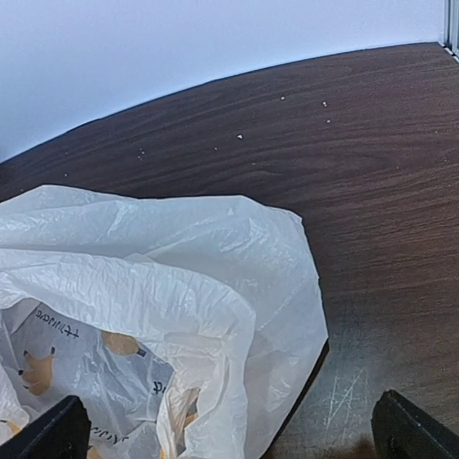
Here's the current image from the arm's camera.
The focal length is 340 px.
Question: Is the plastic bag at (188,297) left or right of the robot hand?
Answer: left

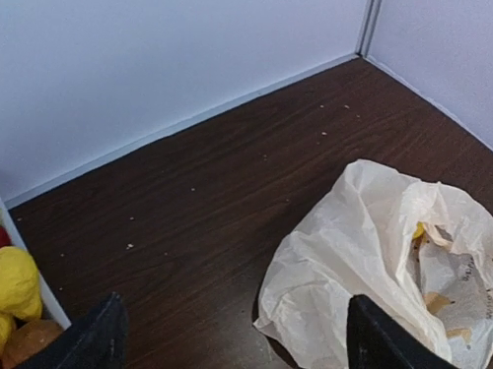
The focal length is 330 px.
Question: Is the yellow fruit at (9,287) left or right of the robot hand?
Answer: left

